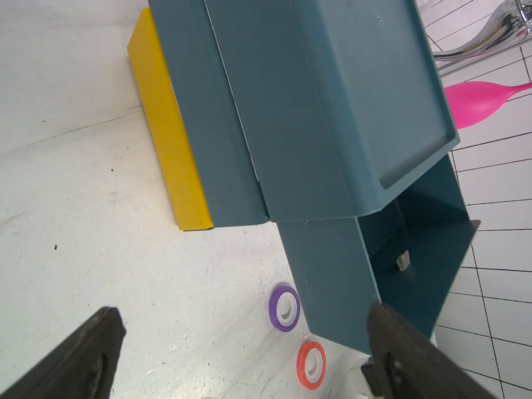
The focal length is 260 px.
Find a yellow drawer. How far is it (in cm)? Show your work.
Location: (170, 127)
Endpoints: (136, 24), (196, 230)
Size in pixels = √((196 − 136)² + (230 − 24)²) = 215 px
True size ≈ 19.7 cm
Distance from the camera = focal length × true size / size in pixels = 260 × 19.7 / 215 = 23.8 cm
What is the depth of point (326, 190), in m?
0.135
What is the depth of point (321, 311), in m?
0.163
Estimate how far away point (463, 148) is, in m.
0.660
